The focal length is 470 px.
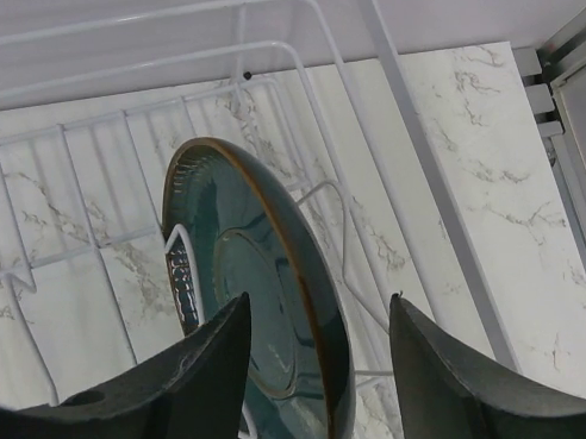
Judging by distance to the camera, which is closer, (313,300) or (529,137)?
(313,300)

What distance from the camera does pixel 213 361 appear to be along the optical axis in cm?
9.9

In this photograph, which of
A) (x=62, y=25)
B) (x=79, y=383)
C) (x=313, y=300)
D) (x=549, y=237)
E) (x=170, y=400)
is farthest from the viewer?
(x=549, y=237)

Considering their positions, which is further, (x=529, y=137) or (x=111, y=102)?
(x=529, y=137)

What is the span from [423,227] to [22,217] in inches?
8.64

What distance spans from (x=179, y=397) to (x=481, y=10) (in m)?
0.288

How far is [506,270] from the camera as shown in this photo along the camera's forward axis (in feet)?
0.928

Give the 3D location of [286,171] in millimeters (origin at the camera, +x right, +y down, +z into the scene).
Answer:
(-3, -27, 272)

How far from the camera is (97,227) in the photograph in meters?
0.249

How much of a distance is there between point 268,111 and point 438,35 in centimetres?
12.1

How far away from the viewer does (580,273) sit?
0.291m

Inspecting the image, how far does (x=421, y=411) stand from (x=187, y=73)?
0.225 meters

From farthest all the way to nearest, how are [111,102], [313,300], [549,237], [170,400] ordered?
[549,237] → [111,102] → [313,300] → [170,400]

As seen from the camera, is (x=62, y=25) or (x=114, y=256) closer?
(x=62, y=25)

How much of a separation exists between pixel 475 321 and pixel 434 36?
180 mm

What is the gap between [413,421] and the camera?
0.103 m

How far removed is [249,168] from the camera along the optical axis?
5.63 inches

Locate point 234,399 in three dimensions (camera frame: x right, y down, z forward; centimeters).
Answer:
(-1.5, 4.5, 11.5)

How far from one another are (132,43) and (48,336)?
0.148 meters

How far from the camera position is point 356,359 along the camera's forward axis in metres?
0.255

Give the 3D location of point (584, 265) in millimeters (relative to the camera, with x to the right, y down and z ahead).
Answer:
(204, 32, 309)

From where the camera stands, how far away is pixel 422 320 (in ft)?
0.387

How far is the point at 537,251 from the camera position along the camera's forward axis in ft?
0.950
